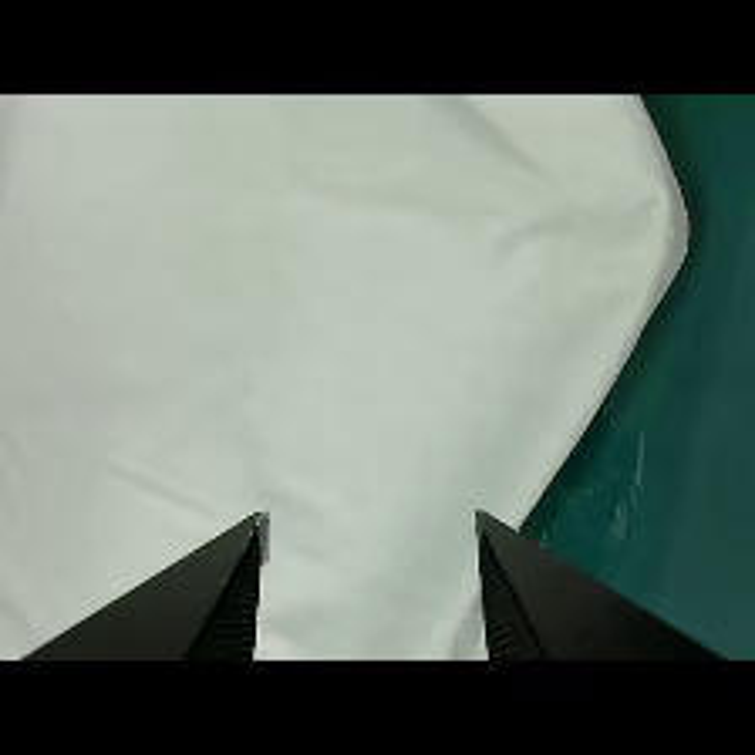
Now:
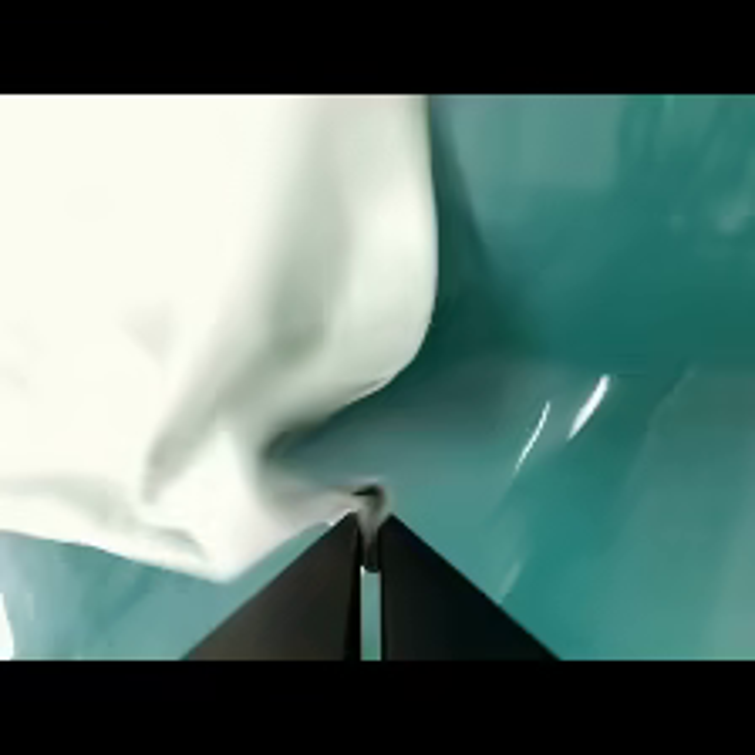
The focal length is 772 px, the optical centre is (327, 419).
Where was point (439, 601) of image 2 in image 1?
on the gripper
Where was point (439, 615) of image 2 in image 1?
on the gripper
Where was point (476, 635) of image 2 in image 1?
on the gripper
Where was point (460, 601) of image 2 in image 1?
on the gripper
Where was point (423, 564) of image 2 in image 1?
on the gripper
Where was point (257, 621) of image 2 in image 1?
on the gripper
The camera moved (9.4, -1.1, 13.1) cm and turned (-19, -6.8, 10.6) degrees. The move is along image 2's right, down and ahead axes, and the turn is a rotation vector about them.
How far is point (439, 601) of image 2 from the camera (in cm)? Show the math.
Same point in image 1: it moves with the camera, so can't triangulate
Depth: about 12.3 cm
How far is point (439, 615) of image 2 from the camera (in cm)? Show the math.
Same point in image 1: it moves with the camera, so can't triangulate
Depth: about 11.8 cm
